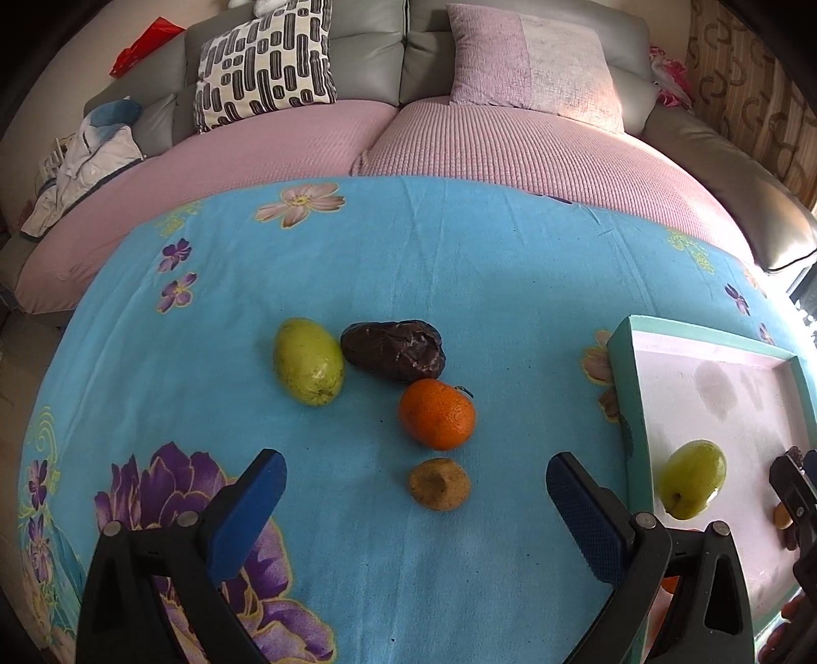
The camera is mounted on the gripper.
1. In this frame rotated by 180 degrees, is the orange at (438,416) to the right or left of the green fruit at (307,358)?
[1] right
[2] left
[2]
2. If an outpainting tool extended the scene outward past the green fruit at (307,358), away from the orange at (438,416), which border would grow, left or right?
[1] left
[2] right
[1]
